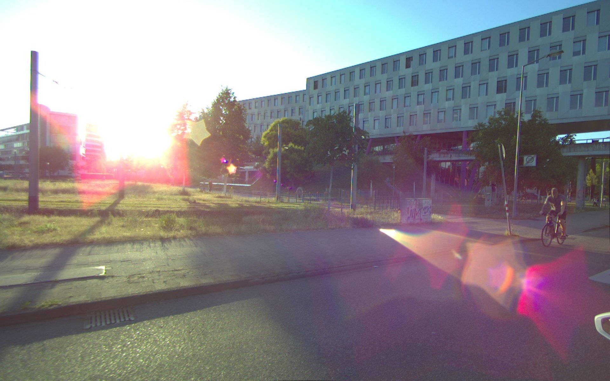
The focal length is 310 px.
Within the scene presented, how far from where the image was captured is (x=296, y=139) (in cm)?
6110

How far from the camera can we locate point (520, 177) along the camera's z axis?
26602 mm

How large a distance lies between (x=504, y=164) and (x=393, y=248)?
20.1 meters

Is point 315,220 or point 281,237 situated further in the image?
point 315,220

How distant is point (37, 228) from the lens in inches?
318

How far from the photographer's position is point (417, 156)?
3929 cm

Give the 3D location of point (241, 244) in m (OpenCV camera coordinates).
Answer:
(-1.50, 1.13, 7.13)

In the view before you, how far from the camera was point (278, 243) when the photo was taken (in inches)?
289

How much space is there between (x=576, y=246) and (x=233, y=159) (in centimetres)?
2583

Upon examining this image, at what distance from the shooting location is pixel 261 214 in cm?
1356

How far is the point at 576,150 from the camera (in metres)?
34.9

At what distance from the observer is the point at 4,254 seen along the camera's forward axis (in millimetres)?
5370

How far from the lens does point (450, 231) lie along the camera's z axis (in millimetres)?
10812

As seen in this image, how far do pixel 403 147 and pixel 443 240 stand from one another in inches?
1292

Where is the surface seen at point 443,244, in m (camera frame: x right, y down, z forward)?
(3.66, 1.32, 8.38)

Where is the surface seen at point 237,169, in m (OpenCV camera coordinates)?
(-6.82, -2.21, 30.47)

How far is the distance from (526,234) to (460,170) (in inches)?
1946

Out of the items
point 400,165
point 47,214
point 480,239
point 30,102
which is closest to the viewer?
point 480,239

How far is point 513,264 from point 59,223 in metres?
12.2

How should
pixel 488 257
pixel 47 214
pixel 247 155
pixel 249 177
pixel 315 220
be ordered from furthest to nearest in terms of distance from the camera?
pixel 249 177 → pixel 247 155 → pixel 47 214 → pixel 315 220 → pixel 488 257

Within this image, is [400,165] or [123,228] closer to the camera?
[123,228]

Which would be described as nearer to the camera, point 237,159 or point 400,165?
point 237,159

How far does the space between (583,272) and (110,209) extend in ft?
53.2
